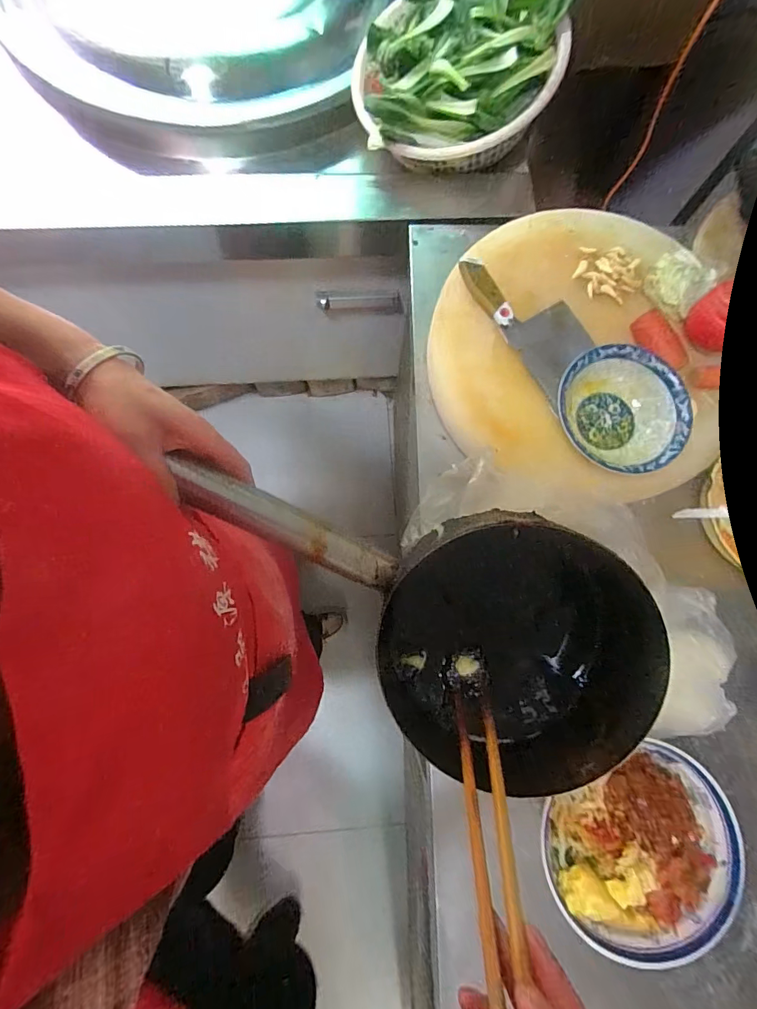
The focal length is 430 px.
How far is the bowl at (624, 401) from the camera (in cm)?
51.1
